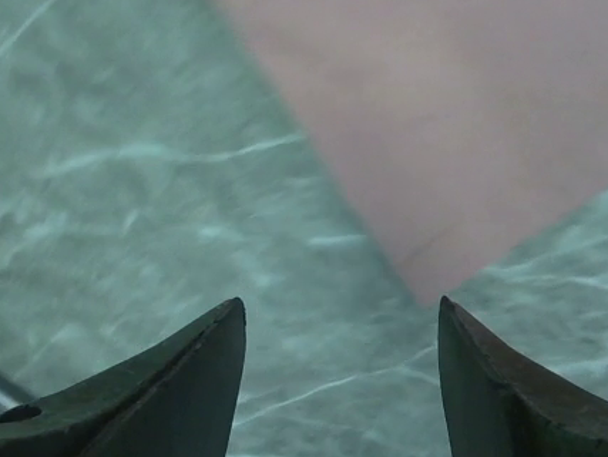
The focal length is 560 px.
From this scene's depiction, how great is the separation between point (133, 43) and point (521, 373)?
162 mm

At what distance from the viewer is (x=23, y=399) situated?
0.26 metres

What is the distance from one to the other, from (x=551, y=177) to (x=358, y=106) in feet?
0.29

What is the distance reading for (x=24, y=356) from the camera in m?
0.24

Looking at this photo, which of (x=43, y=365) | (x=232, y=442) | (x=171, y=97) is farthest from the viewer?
(x=232, y=442)

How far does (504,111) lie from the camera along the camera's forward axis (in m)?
0.21

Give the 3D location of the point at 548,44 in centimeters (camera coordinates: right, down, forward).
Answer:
(9.2, -6.9, 20.3)

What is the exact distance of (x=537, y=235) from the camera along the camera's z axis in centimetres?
24.2

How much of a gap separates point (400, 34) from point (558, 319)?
0.16 m

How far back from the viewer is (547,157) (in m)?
0.22

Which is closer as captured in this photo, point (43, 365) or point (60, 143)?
point (60, 143)

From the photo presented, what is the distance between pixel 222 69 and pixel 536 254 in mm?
156

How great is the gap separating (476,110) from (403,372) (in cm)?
13.1

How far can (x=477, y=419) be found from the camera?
0.09 m

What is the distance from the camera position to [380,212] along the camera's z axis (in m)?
0.23

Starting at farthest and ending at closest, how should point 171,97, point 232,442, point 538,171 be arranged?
point 232,442, point 538,171, point 171,97

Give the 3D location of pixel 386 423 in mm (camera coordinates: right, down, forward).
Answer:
(43, 101, 284)

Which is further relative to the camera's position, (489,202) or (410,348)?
(410,348)

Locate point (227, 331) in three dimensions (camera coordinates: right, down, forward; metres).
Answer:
(-0.017, 0.024, 0.131)

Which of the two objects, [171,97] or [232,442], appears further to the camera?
[232,442]

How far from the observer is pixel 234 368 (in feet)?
0.45

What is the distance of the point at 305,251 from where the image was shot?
234mm

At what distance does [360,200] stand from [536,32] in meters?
0.09
